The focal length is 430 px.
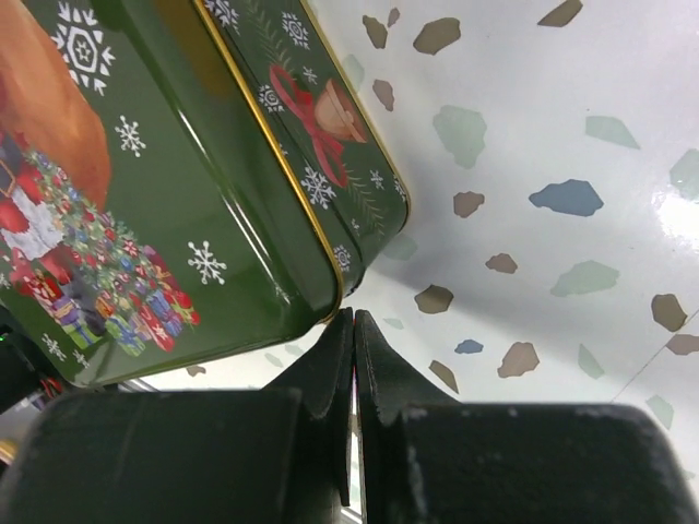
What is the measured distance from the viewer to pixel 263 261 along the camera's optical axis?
0.096m

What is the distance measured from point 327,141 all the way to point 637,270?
100 millimetres

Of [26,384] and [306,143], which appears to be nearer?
[306,143]

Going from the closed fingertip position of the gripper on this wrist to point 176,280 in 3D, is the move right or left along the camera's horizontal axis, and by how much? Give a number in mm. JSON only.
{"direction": "left", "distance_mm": 47}

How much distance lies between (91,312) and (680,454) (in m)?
0.214

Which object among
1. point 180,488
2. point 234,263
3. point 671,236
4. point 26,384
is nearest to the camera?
point 180,488

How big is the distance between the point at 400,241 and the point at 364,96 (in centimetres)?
5.2

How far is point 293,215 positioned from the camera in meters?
0.100

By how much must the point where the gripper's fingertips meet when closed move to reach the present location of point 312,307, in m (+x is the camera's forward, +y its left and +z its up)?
(-0.046, 0.009, 0.009)

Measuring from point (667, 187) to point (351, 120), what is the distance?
9.1 centimetres

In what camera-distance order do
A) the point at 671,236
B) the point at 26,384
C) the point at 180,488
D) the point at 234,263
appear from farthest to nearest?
the point at 26,384 → the point at 671,236 → the point at 234,263 → the point at 180,488

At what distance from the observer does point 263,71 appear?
0.341ft

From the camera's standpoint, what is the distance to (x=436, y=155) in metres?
0.139

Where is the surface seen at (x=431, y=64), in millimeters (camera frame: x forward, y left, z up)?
(126, -22, 60)

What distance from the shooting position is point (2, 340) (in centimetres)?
33.0

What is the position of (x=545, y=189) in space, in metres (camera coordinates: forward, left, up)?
(0.129, -0.057, 0.024)

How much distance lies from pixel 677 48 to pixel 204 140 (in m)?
0.112

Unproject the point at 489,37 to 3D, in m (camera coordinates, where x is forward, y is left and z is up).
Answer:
(0.117, -0.036, 0.063)

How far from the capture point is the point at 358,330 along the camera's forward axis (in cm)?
12.1

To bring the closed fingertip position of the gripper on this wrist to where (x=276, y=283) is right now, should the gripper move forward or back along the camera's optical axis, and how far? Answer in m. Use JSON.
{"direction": "back", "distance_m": 0.051}

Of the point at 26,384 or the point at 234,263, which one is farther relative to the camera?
the point at 26,384

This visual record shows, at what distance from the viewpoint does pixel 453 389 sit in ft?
0.602

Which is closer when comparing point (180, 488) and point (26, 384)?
point (180, 488)

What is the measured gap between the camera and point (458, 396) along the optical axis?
184mm

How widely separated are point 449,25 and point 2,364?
1.261ft

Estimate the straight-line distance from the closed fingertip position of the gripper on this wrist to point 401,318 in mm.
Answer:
34

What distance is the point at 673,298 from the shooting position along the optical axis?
0.128 metres
